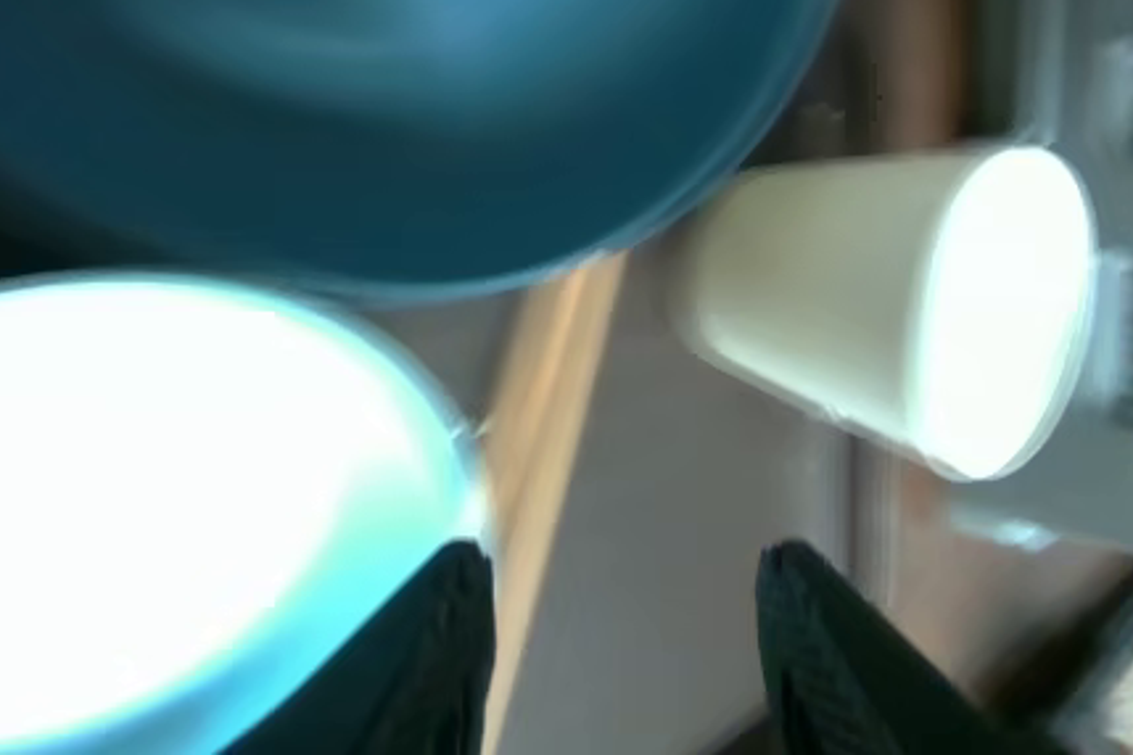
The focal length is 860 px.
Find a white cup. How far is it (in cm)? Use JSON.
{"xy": [886, 291], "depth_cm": 18.4}
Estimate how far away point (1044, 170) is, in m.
0.20
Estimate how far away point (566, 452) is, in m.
0.23
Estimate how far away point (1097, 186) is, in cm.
29.3
